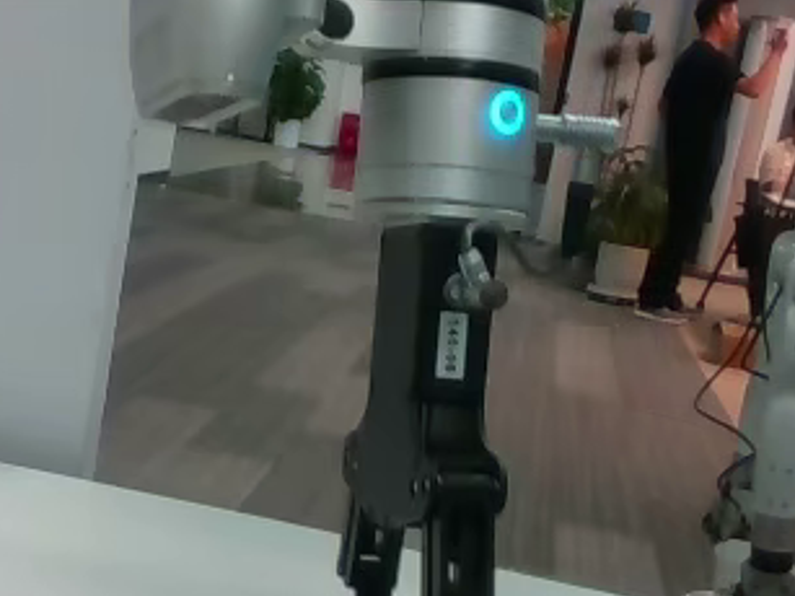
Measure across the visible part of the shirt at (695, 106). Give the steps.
Physical span ≈ 48.8 cm
Edge pixels: (674, 193), (711, 45)
Apparent span = √((711 − 674)² + (193 − 45)²) = 153 px
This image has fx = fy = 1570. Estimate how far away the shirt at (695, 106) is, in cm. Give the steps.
Depth = focal length × physical span ÷ apparent span = 1570 × 48.8 ÷ 153 = 500.8 cm
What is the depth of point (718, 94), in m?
5.139
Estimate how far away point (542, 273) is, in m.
5.806
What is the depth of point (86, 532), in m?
0.788
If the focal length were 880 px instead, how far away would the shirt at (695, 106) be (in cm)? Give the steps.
Depth = focal length × physical span ÷ apparent span = 880 × 48.8 ÷ 153 = 280.7 cm
